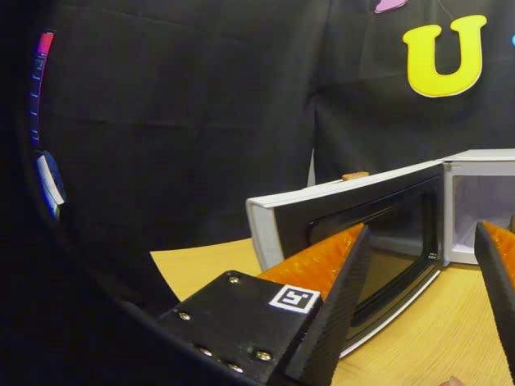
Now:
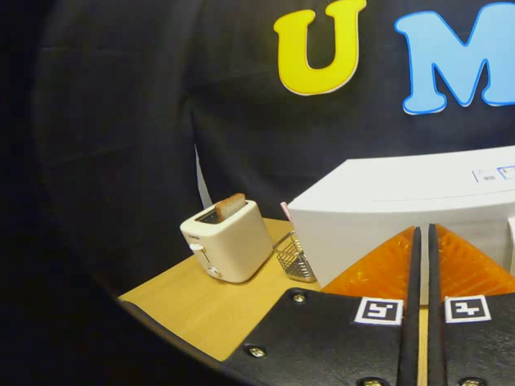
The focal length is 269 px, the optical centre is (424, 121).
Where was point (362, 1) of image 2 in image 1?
[482, 18]
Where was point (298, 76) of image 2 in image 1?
[426, 81]
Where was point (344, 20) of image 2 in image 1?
[468, 34]
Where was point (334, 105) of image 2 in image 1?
[457, 106]
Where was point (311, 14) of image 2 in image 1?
[437, 28]
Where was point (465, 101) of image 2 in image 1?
out of view
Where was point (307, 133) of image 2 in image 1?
[430, 130]
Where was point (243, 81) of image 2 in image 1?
[371, 83]
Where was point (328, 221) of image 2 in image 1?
[464, 174]
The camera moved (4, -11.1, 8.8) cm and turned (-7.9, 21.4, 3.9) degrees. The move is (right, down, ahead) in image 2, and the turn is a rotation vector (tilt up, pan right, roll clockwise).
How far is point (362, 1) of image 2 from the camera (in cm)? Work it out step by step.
Match in image 1: (482, 18)
Lens distortion: too large to triangulate
Depth ≈ 68.0 cm
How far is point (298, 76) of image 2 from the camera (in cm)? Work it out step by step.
Match in image 1: (426, 81)
Lens distortion: too large to triangulate
Depth ≈ 71.0 cm
